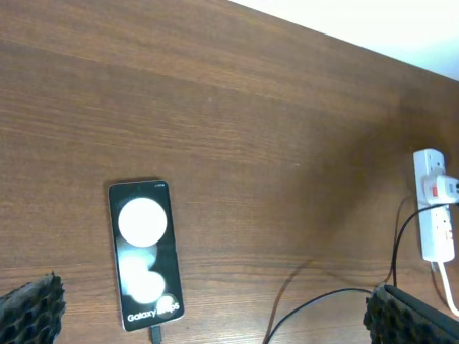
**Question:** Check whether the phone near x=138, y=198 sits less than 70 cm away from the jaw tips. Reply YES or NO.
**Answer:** YES

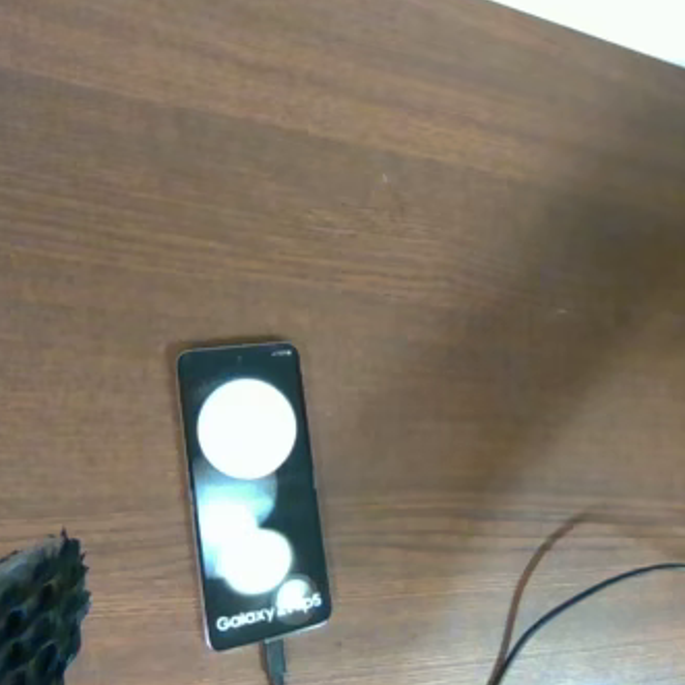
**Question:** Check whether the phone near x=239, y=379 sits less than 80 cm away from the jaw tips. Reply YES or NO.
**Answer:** YES

